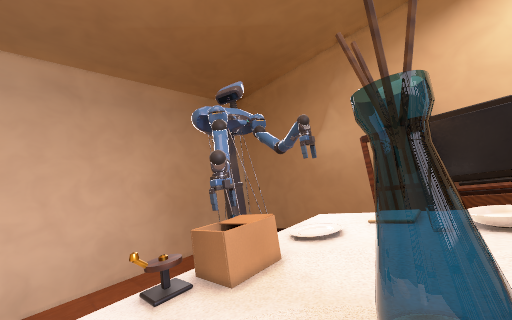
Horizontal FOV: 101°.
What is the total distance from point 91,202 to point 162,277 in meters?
3.095

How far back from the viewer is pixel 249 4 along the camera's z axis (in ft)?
8.226

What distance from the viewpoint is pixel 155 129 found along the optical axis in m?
3.822

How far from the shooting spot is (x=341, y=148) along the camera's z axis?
3.485 metres

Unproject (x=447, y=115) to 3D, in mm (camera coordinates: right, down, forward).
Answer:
(1799, -418, 1985)

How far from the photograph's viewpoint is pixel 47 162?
2.728 metres

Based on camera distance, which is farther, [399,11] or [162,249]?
[162,249]

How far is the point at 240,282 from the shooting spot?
628 millimetres

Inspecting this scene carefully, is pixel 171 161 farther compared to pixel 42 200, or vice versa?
pixel 171 161

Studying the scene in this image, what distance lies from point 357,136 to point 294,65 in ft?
5.873

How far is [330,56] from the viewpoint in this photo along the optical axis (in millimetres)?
3588

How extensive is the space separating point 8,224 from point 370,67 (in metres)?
5.057

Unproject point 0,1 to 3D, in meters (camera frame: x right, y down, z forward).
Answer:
(-2.460, -1.526, 2.034)

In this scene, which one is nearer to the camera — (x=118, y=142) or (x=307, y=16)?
(x=307, y=16)

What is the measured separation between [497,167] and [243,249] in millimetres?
2354

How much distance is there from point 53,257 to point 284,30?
4.231 m

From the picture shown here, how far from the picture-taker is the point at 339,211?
3.524 m

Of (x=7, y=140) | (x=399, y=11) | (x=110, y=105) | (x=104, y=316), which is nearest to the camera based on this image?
(x=104, y=316)

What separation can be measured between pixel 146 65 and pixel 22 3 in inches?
53.57

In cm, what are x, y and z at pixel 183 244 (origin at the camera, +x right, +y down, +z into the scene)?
(-129.2, 150.6, 376.5)

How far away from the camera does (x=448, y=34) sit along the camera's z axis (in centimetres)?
257.4

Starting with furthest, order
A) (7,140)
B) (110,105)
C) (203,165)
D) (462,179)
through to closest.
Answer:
(203,165) → (110,105) → (7,140) → (462,179)

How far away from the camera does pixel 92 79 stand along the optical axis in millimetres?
3274
